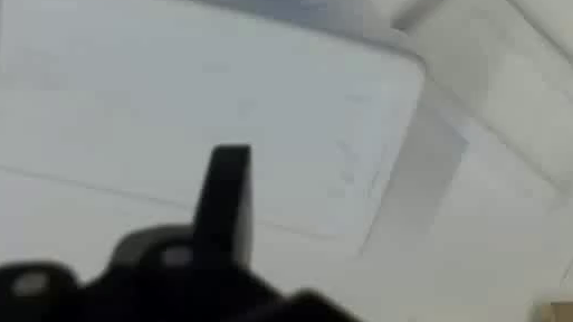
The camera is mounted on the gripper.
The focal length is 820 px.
Query: what is distance between pixel (x=158, y=179) and pixel (x=477, y=215)
[centimeters] Format: JSON
Result: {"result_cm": 33.9}
Query: what is distance between pixel (x=413, y=224) and pixel (x=63, y=284)
[centimeters] Format: JSON
Result: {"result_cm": 74.7}
Query: what is distance between pixel (x=162, y=74) and pixel (x=98, y=289)
[centimeters] Format: JSON
Result: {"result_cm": 50.4}
